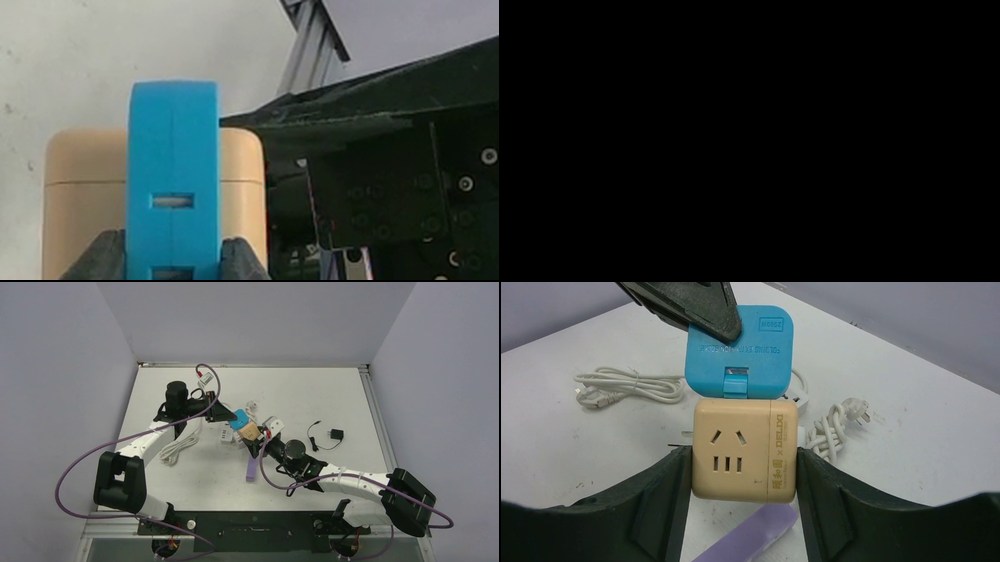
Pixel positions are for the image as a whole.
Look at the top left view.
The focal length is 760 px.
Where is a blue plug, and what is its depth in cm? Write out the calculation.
Location: (172, 189)
Opposite edges: (125, 255), (219, 255)
Size in the image = 219 − 125 = 94 px
Physical size ≈ 1.6 cm
Distance = focal length × physical size / size in the image = 760 × 1.6 / 94 = 12.9 cm
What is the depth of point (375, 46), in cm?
87.5
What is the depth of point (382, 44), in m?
0.870
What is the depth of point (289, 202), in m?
0.622
